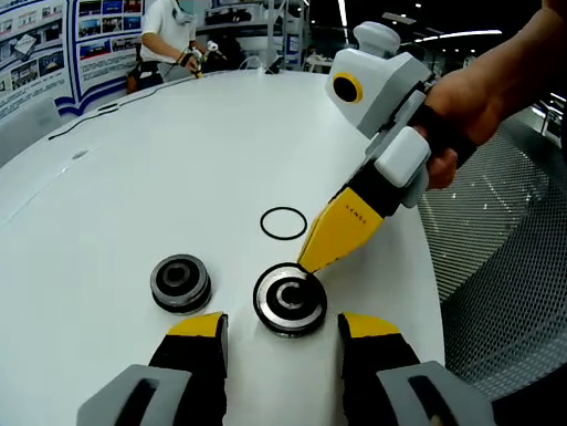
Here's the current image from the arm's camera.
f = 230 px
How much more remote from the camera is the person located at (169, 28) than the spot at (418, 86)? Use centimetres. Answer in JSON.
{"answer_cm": 87.1}
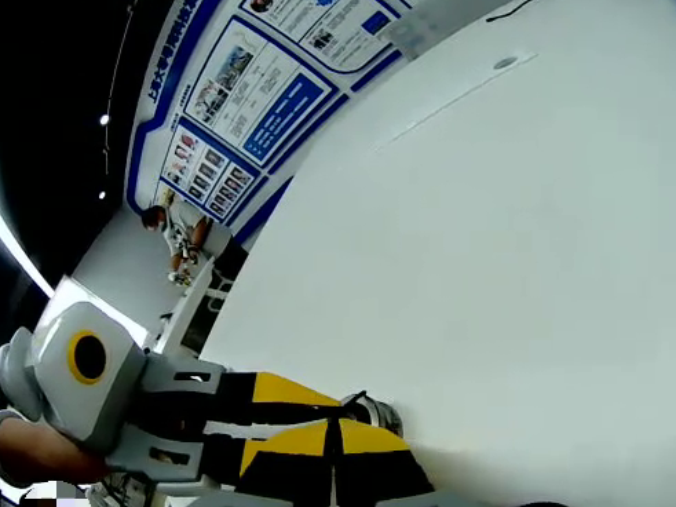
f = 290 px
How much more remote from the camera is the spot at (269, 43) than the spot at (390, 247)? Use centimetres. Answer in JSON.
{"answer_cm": 151.8}
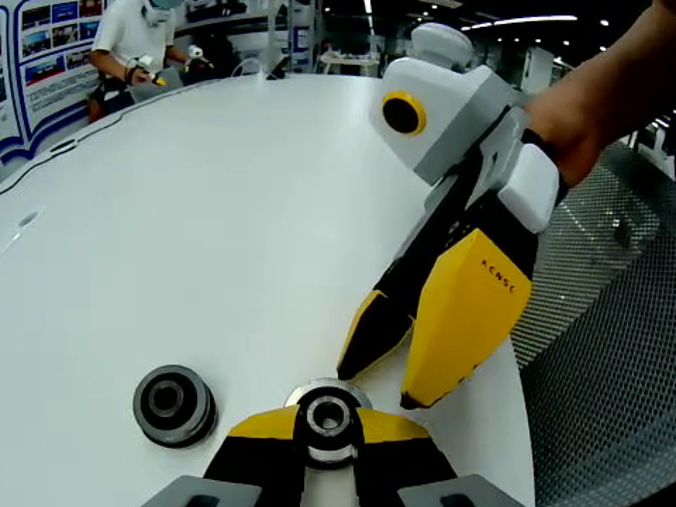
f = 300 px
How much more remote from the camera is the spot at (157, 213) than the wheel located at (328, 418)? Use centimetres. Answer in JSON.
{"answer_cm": 15.2}
